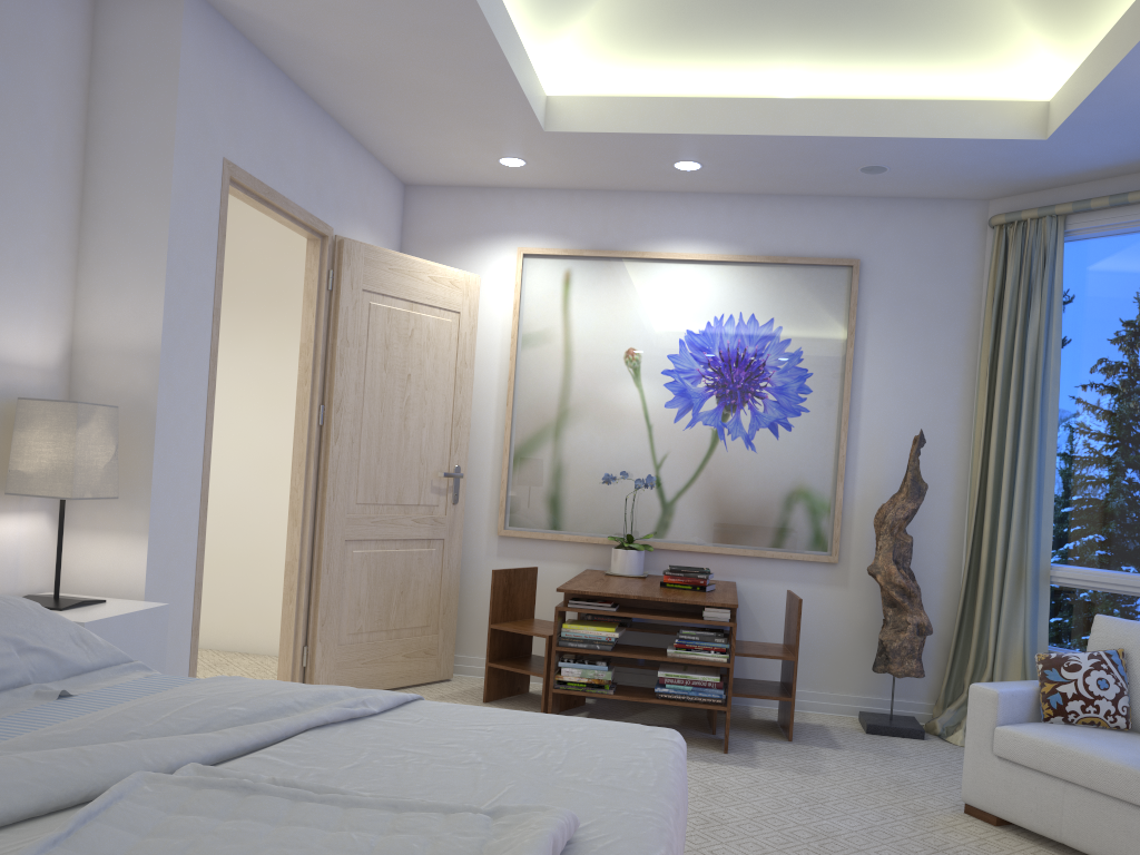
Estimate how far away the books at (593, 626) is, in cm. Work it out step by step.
Edge pixels: (562, 626), (617, 628)
Real size ≈ 23.1 cm
Size in the image = √((617 - 562)² + (628 - 626)²) = 55 px
Focal length ≈ 990 px
Depth = focal length × real size / size in the image = 990 × 23.1 / 55 = 415.8 cm
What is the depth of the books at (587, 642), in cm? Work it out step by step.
Edge pixels: (558, 638), (617, 642)
Real size ≈ 24.7 cm
Size in the image = √((617 - 558)² + (642 - 638)²) = 59 px
Depth = focal length × real size / size in the image = 990 × 24.7 / 59 = 414.5 cm
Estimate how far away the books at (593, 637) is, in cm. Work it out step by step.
Edge pixels: (560, 634), (617, 638)
Real size ≈ 23.8 cm
Size in the image = √((617 - 560)² + (638 - 634)²) = 57 px
Depth = focal length × real size / size in the image = 990 × 23.8 / 57 = 413.4 cm
